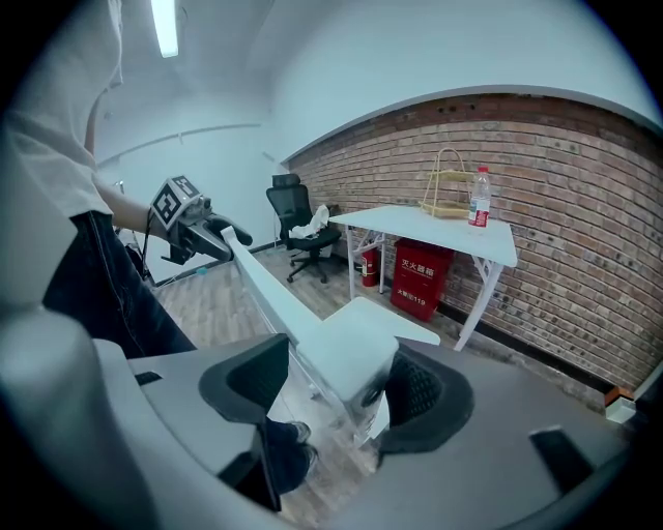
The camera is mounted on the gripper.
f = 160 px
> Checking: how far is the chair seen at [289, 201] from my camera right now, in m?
1.665 m
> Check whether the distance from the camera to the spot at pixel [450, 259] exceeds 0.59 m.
Yes
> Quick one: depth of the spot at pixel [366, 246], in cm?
104.6 cm
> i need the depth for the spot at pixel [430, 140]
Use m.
0.721 m
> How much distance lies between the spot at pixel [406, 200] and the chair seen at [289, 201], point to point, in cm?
122.5 cm
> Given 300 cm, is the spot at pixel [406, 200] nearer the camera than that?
Yes
